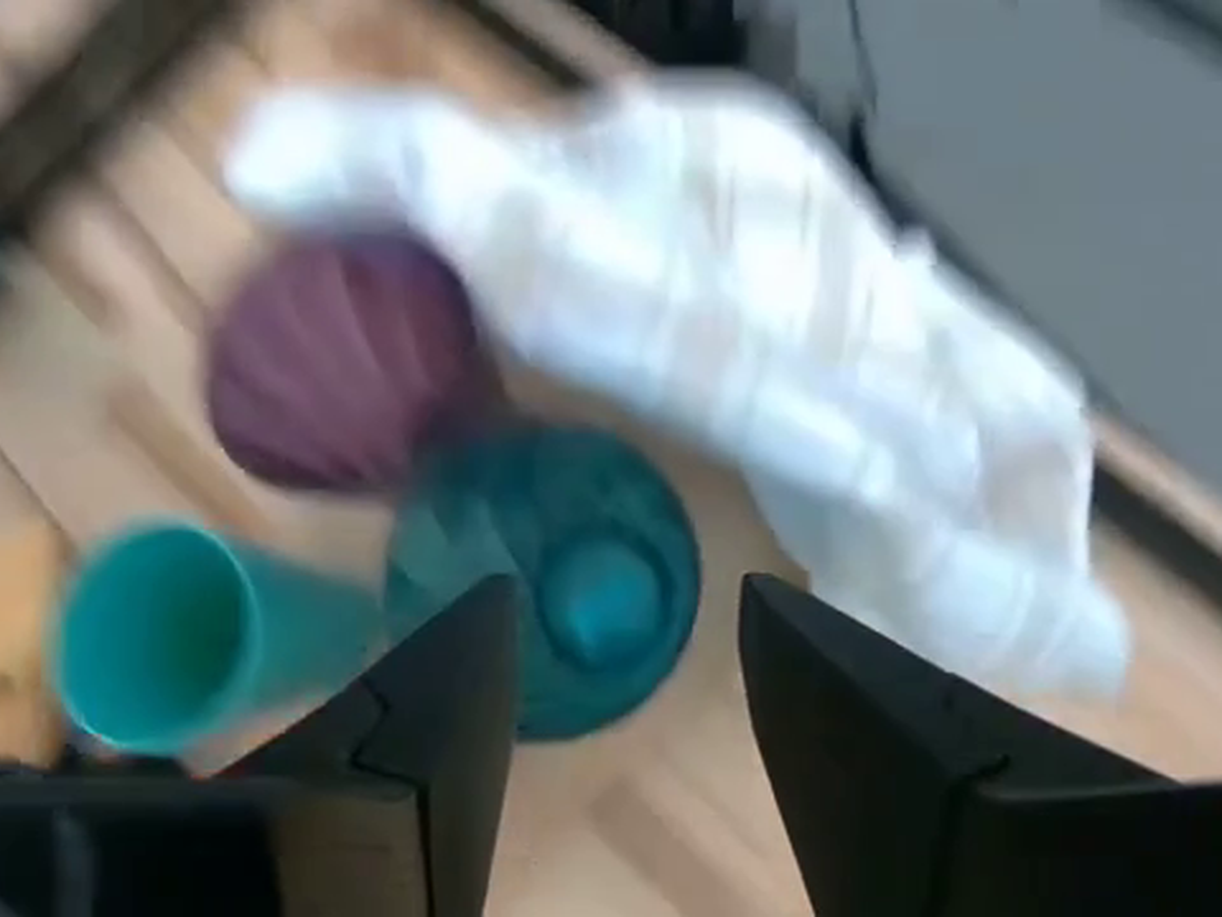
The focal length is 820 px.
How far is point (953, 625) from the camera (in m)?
0.265
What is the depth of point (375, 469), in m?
0.250
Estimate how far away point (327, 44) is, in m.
0.529
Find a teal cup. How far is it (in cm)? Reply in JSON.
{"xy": [210, 632], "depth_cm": 34.2}
